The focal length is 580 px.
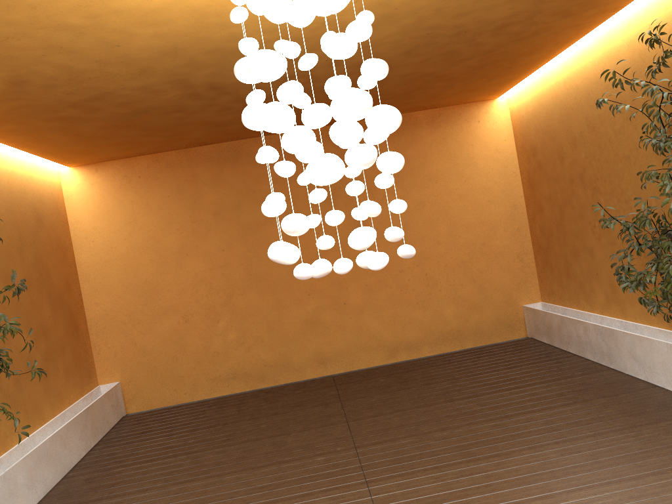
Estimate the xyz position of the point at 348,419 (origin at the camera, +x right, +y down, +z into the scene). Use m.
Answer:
(0.11, 1.50, 5.22)

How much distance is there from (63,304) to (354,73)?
13.0 feet

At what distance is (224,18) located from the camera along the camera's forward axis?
3.37 metres

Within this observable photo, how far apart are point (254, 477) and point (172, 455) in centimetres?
119

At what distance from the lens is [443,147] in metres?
7.20

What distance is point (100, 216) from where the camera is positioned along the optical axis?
22.6ft

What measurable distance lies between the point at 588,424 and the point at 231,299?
4249 millimetres

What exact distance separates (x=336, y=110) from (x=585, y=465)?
278 cm

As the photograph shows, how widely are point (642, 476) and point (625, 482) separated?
118mm

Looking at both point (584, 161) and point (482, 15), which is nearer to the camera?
point (482, 15)

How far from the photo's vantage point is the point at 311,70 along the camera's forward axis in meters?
4.69

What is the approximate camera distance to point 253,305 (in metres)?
7.04

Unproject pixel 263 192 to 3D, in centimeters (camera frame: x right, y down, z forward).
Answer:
(-88, -72, 703)

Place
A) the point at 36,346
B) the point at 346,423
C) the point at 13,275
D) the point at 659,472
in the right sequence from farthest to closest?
the point at 36,346 > the point at 346,423 > the point at 13,275 > the point at 659,472

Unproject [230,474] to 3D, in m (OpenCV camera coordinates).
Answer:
(-0.80, 1.68, 4.40)

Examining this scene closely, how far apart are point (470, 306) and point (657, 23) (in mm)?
3830

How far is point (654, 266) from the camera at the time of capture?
167 inches

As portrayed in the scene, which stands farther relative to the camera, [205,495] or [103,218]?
[103,218]

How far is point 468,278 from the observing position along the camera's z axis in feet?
23.8

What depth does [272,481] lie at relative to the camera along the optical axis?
4.13 m

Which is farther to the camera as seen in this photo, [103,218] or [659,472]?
[103,218]

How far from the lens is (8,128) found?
15.8 ft

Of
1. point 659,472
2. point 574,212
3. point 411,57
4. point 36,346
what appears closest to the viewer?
point 659,472
